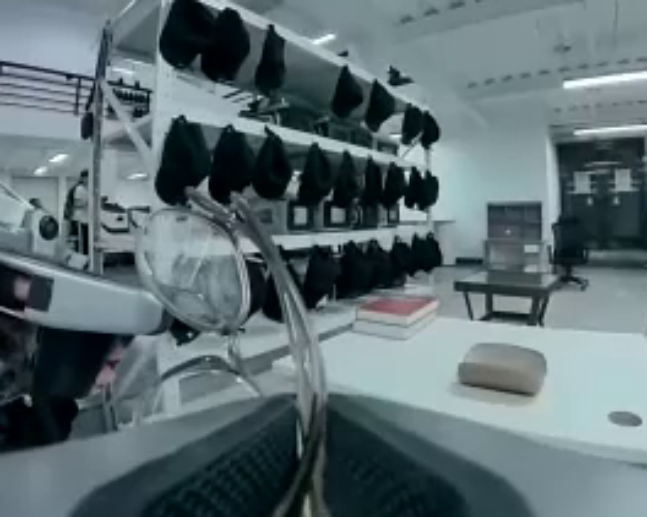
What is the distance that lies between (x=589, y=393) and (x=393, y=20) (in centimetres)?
336.4

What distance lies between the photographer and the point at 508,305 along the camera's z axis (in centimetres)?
388.6

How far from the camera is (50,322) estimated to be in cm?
18.2

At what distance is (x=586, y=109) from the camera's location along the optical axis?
468.3 cm

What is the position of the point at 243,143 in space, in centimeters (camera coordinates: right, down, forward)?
(-25.1, -35.7, 110.0)

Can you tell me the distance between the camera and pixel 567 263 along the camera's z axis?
494.1cm

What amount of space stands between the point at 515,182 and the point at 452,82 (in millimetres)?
1920

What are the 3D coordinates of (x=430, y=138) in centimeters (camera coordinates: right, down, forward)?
(71.9, -79.2, 232.3)

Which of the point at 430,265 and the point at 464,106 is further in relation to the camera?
the point at 464,106

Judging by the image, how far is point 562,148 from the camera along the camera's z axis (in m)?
5.072

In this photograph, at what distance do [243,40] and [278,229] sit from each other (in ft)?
2.563

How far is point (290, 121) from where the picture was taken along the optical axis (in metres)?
1.570

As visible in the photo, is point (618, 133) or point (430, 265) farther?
point (618, 133)

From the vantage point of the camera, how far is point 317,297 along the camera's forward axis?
1499 mm

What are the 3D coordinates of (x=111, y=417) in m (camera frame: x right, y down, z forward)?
(-0.888, 0.697, 1.413)

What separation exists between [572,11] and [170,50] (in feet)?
11.407

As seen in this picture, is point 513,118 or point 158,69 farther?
point 513,118

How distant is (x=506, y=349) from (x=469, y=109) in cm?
476.1

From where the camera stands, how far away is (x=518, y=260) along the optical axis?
5084 mm

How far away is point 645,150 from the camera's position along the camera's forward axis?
4367mm

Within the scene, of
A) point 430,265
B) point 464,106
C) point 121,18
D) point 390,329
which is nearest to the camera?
point 390,329

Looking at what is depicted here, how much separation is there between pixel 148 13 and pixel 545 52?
4141 mm

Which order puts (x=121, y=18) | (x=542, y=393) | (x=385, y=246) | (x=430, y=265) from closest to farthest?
(x=542, y=393) < (x=121, y=18) < (x=385, y=246) < (x=430, y=265)
